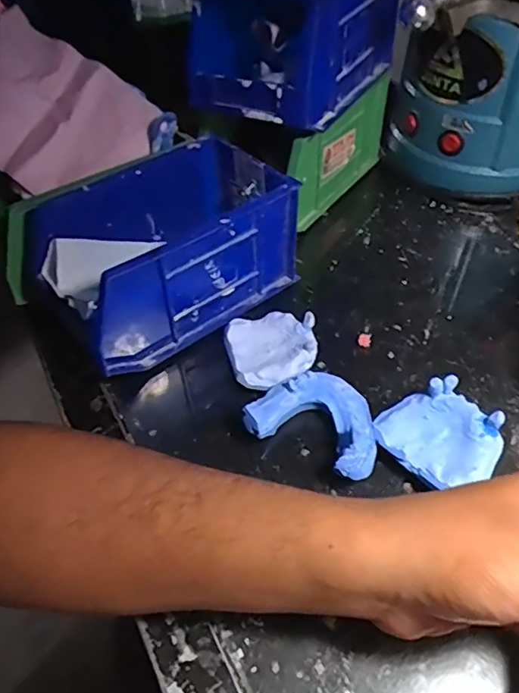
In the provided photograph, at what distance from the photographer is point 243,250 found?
37.2 centimetres

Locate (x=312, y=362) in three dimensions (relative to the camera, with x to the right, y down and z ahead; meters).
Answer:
(0.035, 0.011, 0.359)

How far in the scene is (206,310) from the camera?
1.258 feet

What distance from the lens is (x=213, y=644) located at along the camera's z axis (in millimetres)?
258

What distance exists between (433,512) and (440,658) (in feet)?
0.292

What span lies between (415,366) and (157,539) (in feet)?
0.710

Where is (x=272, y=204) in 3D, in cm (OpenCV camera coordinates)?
(0.9, -9.4, 35.9)

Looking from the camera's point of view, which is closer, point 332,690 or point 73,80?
point 332,690

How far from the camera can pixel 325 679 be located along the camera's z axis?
9.64 inches

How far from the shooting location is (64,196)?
362 millimetres

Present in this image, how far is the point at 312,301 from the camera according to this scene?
412 millimetres

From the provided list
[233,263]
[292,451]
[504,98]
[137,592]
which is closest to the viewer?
[137,592]

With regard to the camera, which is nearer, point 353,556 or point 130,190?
point 353,556

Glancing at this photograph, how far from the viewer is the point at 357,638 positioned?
10.24 inches

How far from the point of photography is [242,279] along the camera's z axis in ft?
1.274

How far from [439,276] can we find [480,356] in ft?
0.284

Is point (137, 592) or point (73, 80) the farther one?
point (73, 80)

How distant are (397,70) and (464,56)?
73 mm

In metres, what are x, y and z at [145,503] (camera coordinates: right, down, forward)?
(-0.050, 0.069, 0.234)

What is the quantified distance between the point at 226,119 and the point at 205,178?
0.051 meters

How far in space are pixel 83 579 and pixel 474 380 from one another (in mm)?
265

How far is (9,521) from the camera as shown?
235mm

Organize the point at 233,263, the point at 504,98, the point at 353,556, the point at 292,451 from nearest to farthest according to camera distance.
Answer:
the point at 353,556, the point at 292,451, the point at 233,263, the point at 504,98
